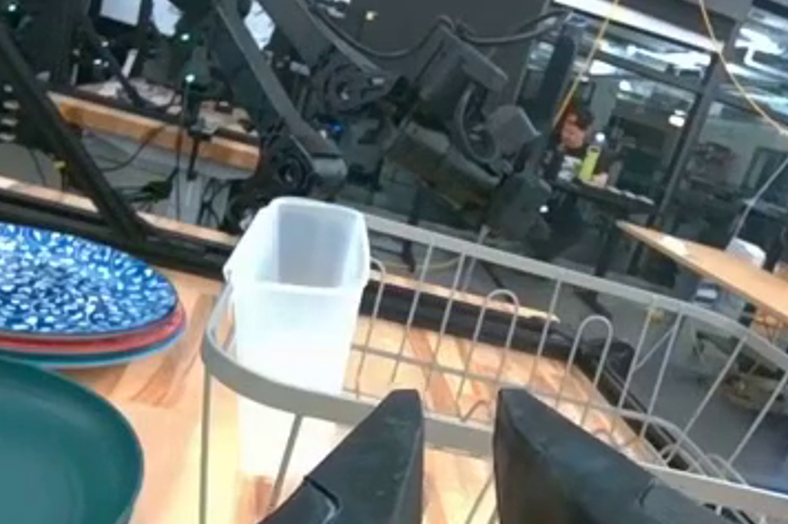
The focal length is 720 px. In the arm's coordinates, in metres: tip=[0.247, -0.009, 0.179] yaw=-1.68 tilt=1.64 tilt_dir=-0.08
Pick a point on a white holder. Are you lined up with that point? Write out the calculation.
White holder: at (297, 292)
Spot straight below the gripper: below the picture
Gap right in the picture ≈ -0.046 m
Gap up in the picture ≈ 0.200 m
Picture right, in the arm's axes = (cos(yaw), sin(yaw)) = (cos(-1.68), sin(-1.68)) = (-0.109, -0.994)
Picture up, in the arm's axes = (-sin(yaw), cos(yaw)) = (0.994, -0.109)
Move = gap right · picture right + gap up · picture up = -0.046 · (-0.109, -0.994) + 0.200 · (0.994, -0.109) = (0.204, 0.024) m
Goal = tip + move = (0.247, -0.009) + (0.204, 0.024) = (0.451, 0.015) m
Length of the move = √(0.204² + 0.024²) = 0.205 m
Lined up (within 0.02 m)? 0.205 ≥ 0.02, so no
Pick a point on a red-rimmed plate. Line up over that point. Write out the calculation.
Red-rimmed plate: at (83, 346)
Spot straight below the gripper: below the picture
Gap right in the picture ≈ -0.174 m
Gap up in the picture ≈ 0.319 m
Picture right, in the arm's axes = (cos(yaw), sin(yaw)) = (cos(-1.68), sin(-1.68)) = (-0.109, -0.994)
Picture up, in the arm's axes = (-sin(yaw), cos(yaw)) = (0.994, -0.109)
Move = gap right · picture right + gap up · picture up = -0.174 · (-0.109, -0.994) + 0.319 · (0.994, -0.109) = (0.336, 0.138) m
Goal = tip + move = (0.247, -0.009) + (0.336, 0.138) = (0.583, 0.129) m
Length of the move = √(0.336² + 0.138²) = 0.363 m
Lined up to begin with (within 0.02 m)? 0.363 ≥ 0.02, so no
